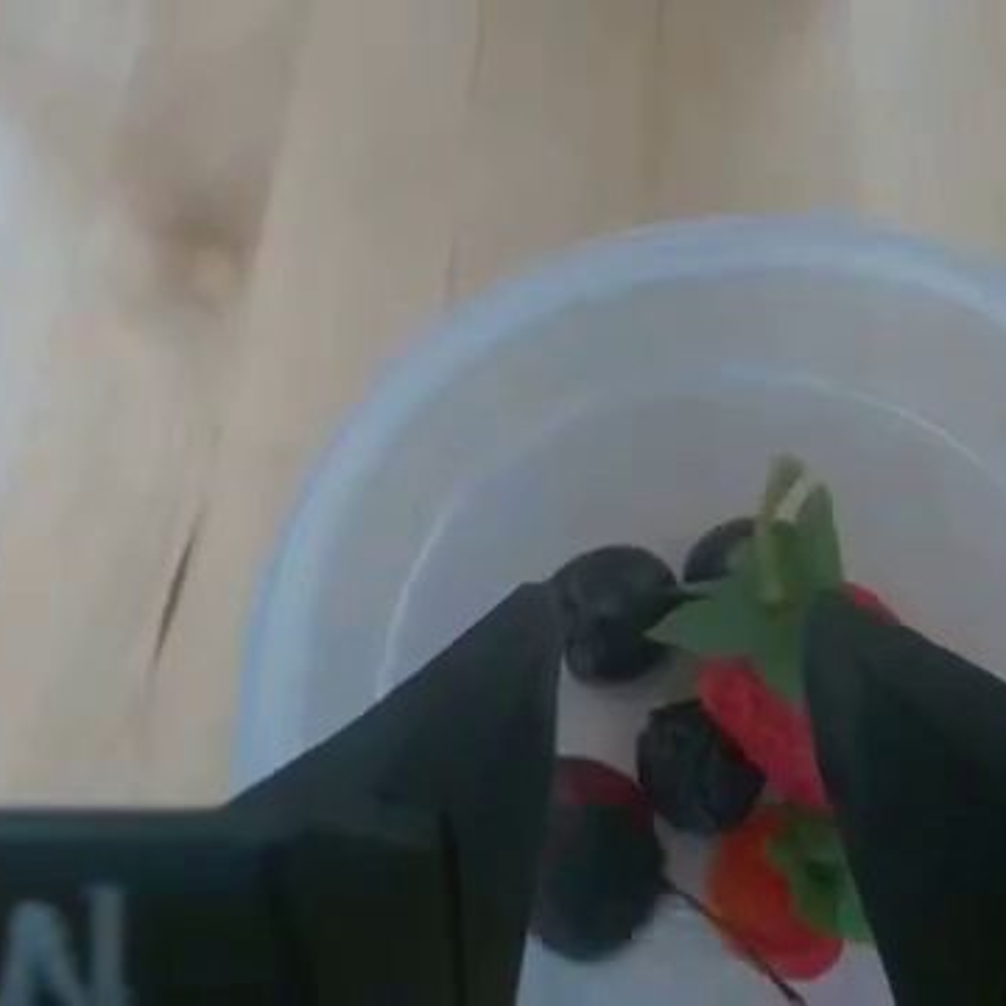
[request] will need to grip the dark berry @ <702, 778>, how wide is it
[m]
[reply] about 0.02m
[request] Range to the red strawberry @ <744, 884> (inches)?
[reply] about 5in
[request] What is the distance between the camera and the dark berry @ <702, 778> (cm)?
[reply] about 13cm
